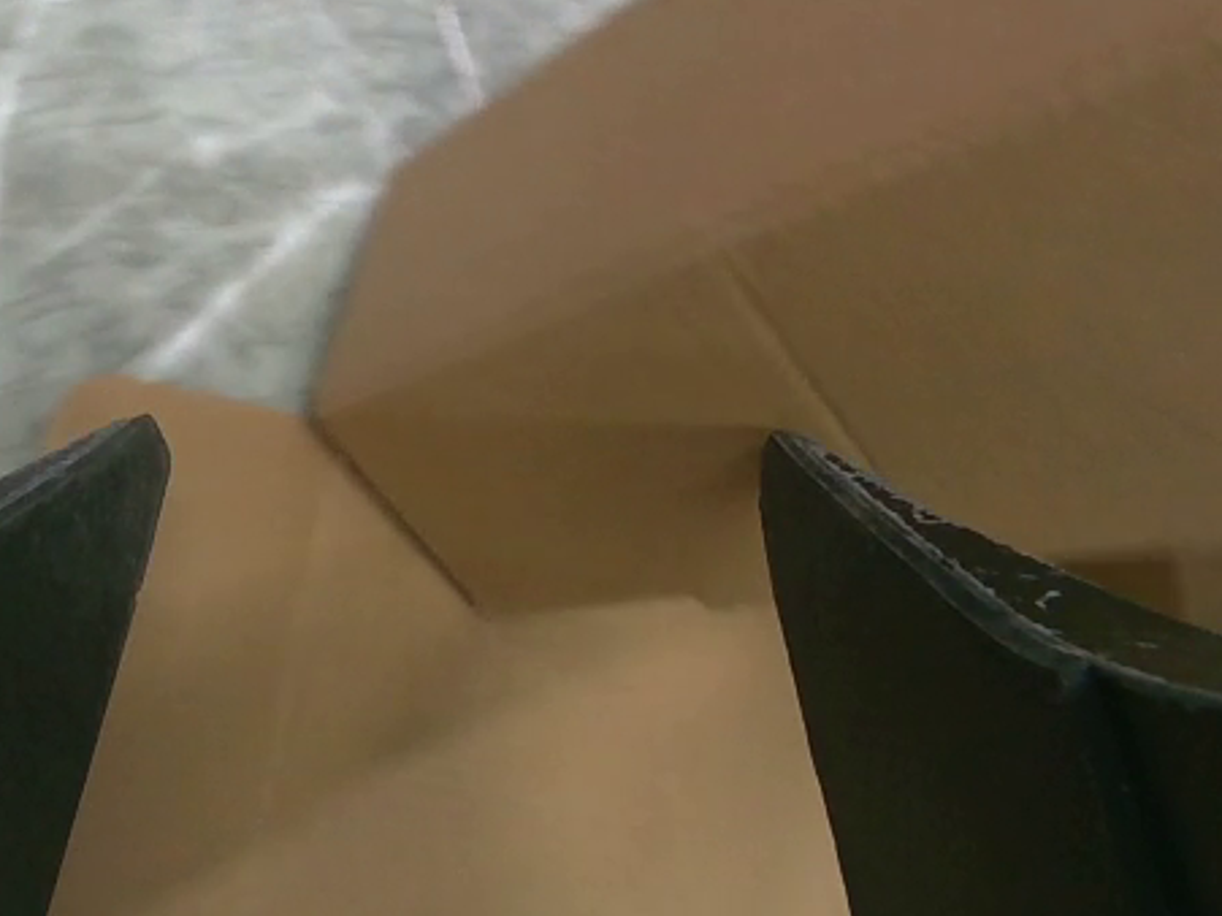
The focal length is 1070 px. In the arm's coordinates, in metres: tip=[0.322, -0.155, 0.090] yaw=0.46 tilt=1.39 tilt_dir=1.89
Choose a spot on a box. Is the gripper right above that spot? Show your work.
Box: at (963, 182)
Spot straight below the gripper: (231, 560)
Offset right in the image ≈ 0.019 m
Offset up in the image ≈ 0.015 m
Image right, in the arm's axes = (cos(yaw), sin(yaw)) = (cos(0.46), sin(0.46)) = (0.896, 0.444)
Image up, in the arm's axes = (-sin(yaw), cos(yaw)) = (-0.444, 0.896)
Move = offset right · image right + offset up · image up = 0.019 · (0.896, 0.444) + 0.015 · (-0.444, 0.896) = (0.010, 0.022) m
New position = tip + move = (0.322, -0.155) + (0.010, 0.022) = (0.332, -0.133) m
Length of the move = √(0.010² + 0.022²) = 0.024 m
Lined up (within 0.02 m)? 0.024 ≥ 0.02, so no
